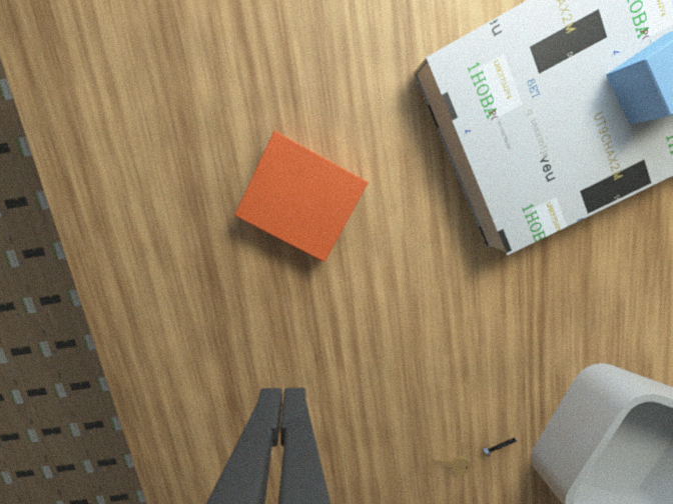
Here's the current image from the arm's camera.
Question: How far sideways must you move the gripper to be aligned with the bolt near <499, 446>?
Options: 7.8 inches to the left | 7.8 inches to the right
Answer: 7.8 inches to the right

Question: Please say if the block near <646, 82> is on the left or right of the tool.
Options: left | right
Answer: right

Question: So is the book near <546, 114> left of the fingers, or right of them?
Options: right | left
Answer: right

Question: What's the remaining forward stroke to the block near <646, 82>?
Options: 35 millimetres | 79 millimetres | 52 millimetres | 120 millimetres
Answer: 120 millimetres

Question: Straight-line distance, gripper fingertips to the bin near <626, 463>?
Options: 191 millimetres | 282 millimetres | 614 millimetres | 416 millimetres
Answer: 416 millimetres

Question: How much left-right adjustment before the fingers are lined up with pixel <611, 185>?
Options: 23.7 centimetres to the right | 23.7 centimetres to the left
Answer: 23.7 centimetres to the right

